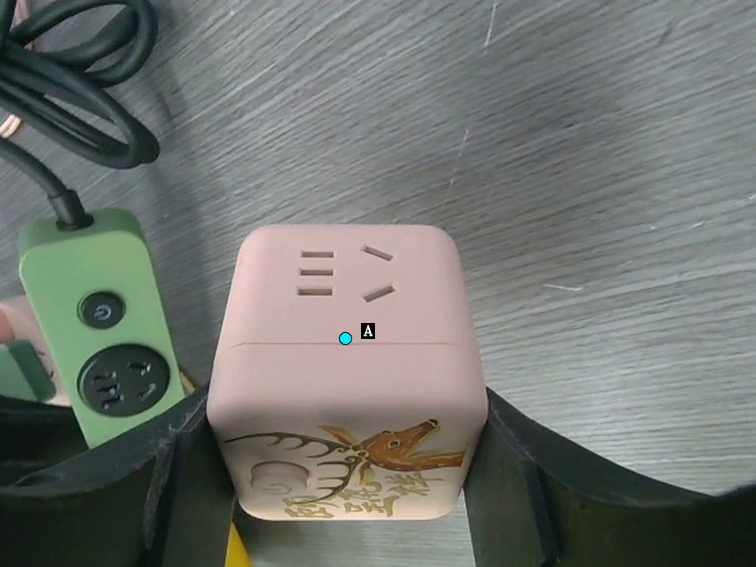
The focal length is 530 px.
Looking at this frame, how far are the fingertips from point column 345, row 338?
Around 44 mm

